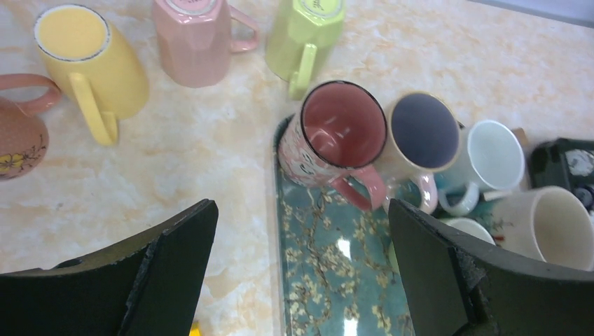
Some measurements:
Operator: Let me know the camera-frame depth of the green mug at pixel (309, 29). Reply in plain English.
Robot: The scene depth at the green mug at pixel (309, 29) is 0.318 m.
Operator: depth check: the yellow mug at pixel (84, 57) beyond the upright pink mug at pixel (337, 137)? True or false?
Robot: False
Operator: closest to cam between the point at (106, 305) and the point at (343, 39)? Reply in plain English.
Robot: Of the point at (106, 305) and the point at (343, 39), nearest the camera position is the point at (106, 305).
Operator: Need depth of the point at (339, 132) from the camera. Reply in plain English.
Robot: As far as I can tell, the point at (339, 132) is 0.359 m from the camera.
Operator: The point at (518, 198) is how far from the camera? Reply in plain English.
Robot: The camera sees the point at (518, 198) at a depth of 0.318 m.
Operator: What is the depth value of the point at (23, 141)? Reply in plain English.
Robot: The camera sees the point at (23, 141) at a depth of 0.281 m.
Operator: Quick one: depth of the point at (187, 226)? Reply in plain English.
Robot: Seen from the camera, the point at (187, 226) lies at a depth of 0.111 m.
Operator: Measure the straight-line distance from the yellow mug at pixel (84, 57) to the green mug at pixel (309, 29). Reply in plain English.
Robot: In the real scene, the yellow mug at pixel (84, 57) and the green mug at pixel (309, 29) are separated by 0.208 m, point to point.
